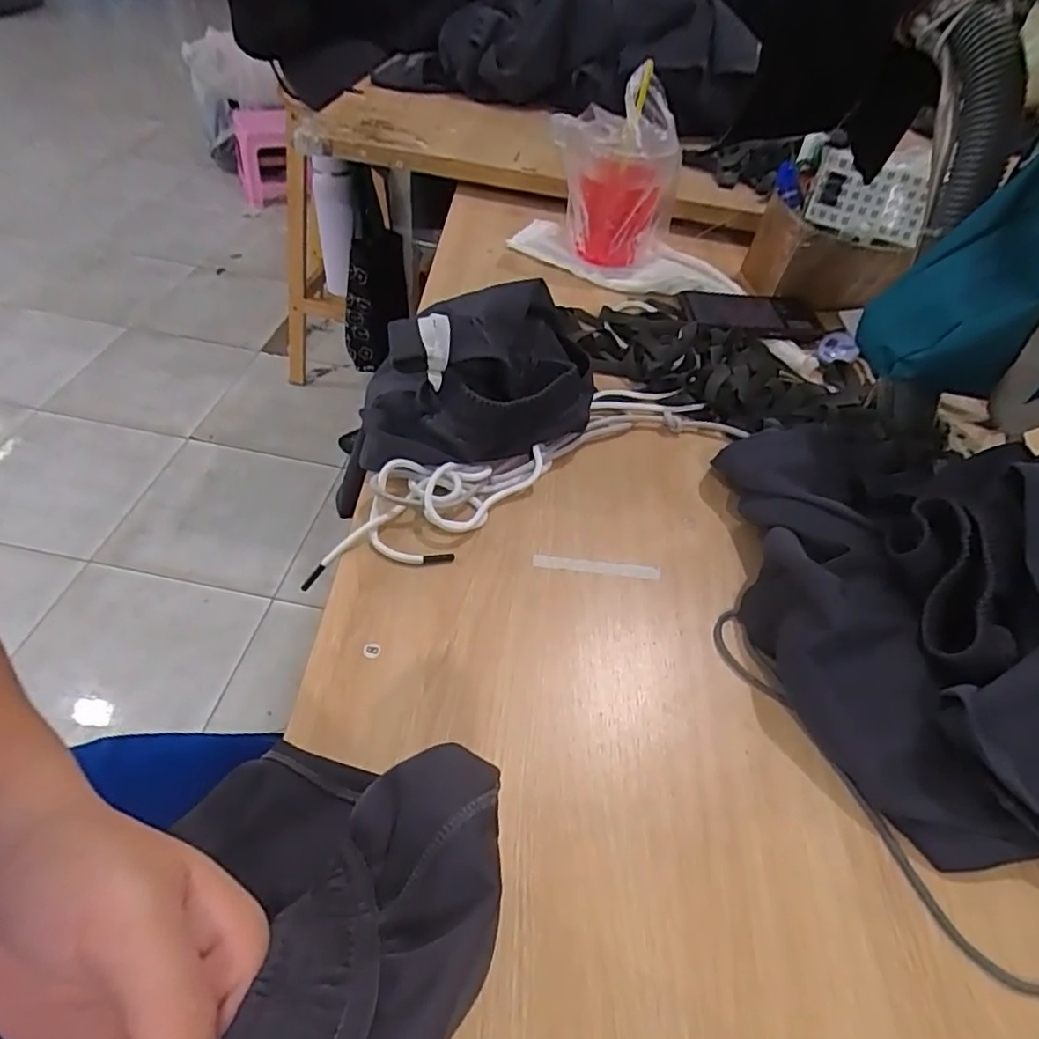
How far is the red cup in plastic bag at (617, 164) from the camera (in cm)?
75.8
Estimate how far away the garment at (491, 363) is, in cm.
55.5
